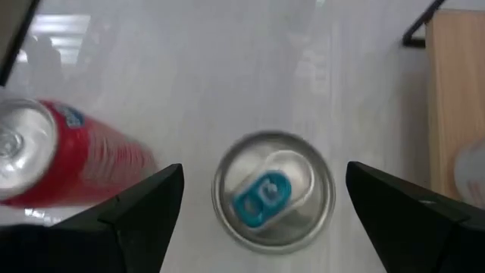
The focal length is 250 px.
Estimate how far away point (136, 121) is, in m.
0.259
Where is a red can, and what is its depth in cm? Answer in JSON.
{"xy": [71, 162], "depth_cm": 12.9}
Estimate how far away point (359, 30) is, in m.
0.273
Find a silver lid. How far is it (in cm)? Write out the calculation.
Position in the image: (27, 124)
Endpoints: (28, 100), (28, 188)
Span in pixels = 188 − 100 = 88 px
Real span ≈ 4.6 cm
Distance from the camera = focal length × real span ÷ span in pixels = 250 × 4.6 ÷ 88 = 13.1 cm
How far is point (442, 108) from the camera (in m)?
0.198
